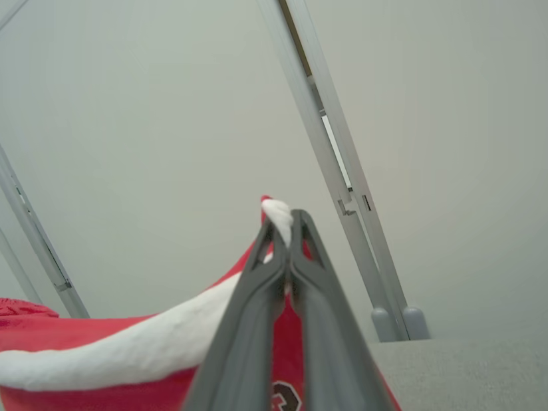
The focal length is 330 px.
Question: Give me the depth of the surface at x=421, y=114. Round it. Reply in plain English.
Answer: I'd say 57 centimeters.

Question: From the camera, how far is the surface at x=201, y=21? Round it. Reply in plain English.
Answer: Roughly 67 centimeters from the viewpoint.

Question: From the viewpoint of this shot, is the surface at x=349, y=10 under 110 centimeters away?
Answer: Yes.

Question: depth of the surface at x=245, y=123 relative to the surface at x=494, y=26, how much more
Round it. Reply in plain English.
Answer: It's 21 centimeters farther away.

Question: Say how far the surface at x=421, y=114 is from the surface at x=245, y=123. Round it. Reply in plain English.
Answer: Looks like 35 centimeters.

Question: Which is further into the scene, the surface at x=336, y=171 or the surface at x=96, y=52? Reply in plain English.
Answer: Looks like the surface at x=96, y=52.

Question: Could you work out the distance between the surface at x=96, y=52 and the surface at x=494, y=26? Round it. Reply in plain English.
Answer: 84 centimeters

